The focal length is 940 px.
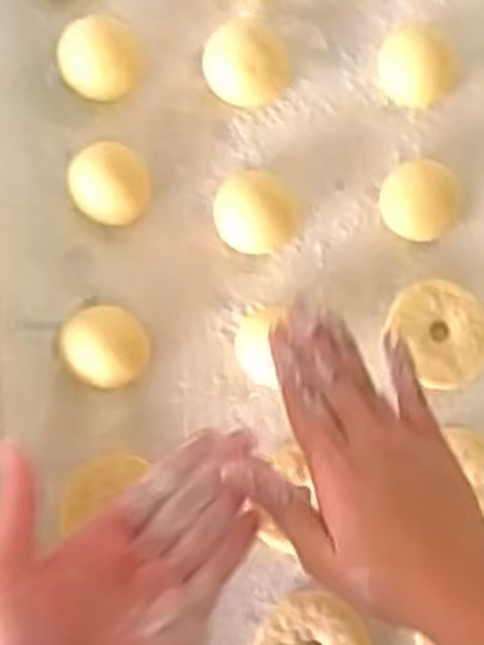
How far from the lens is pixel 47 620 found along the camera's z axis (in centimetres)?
37.9

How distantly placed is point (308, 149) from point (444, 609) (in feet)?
0.925

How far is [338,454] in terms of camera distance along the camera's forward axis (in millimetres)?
418

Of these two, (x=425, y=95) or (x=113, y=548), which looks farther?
(x=425, y=95)

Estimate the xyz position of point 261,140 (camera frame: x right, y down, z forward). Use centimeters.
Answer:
(1.2, -10.3, 55.2)

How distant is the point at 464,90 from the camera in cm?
56.1

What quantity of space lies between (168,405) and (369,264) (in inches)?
5.49

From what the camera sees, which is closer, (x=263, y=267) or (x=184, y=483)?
(x=184, y=483)

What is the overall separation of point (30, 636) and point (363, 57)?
14.64 inches

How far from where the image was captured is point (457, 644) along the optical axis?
0.381 meters

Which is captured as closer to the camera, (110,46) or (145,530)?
(145,530)

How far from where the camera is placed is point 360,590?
0.396 meters

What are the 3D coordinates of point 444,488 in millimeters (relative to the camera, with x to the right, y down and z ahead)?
(91, 74, 410)

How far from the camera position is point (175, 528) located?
0.418 meters

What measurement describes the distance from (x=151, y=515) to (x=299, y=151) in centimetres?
23.8

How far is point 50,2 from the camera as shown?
0.567 meters

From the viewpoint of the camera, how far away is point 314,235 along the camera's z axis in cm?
54.1

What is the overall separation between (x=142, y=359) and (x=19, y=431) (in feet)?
0.246

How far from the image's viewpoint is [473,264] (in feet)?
1.780

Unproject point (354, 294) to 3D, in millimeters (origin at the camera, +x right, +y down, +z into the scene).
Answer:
(64, -15, 534)

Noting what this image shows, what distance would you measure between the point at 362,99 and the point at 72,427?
25.0 centimetres
